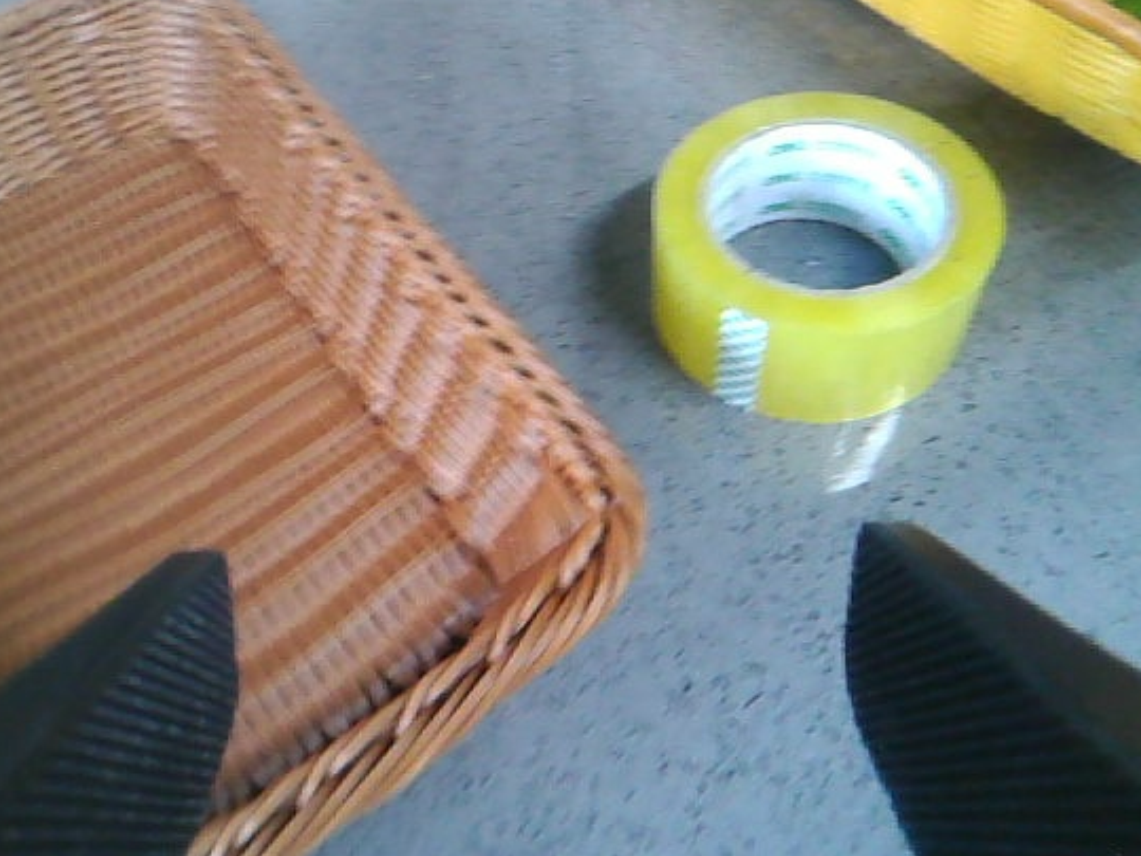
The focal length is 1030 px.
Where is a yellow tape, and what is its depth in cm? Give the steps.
Location: (789, 351)
Opposite edges: (653, 257), (996, 257)
Span in pixels = 996 − 653 = 343 px
Actual span ≈ 10.4 cm
Depth = focal length × actual span / span in pixels = 1030 × 10.4 / 343 = 31.2 cm
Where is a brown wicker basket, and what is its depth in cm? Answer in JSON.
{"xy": [182, 326], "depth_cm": 36.9}
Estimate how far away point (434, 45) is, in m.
0.478
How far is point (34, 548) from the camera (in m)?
0.321
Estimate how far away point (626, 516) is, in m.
0.255
